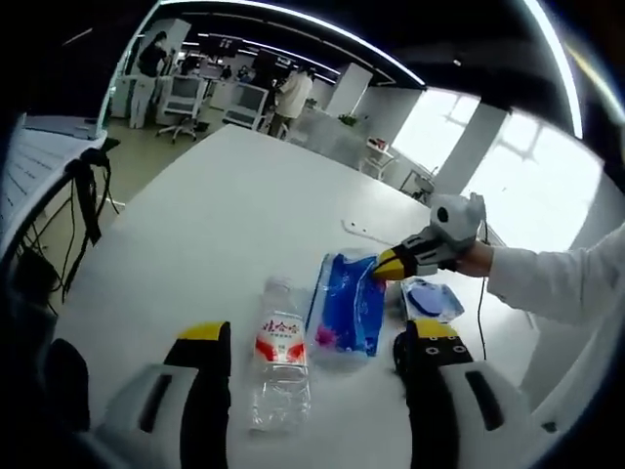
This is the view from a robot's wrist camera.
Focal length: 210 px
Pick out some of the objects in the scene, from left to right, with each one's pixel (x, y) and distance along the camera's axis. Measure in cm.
office chair: [186, 98], 171.0 cm
office chair: [245, 108], 201.6 cm
clear plastic bottle: [280, 379], 13.7 cm
green potted plant: [351, 120], 322.6 cm

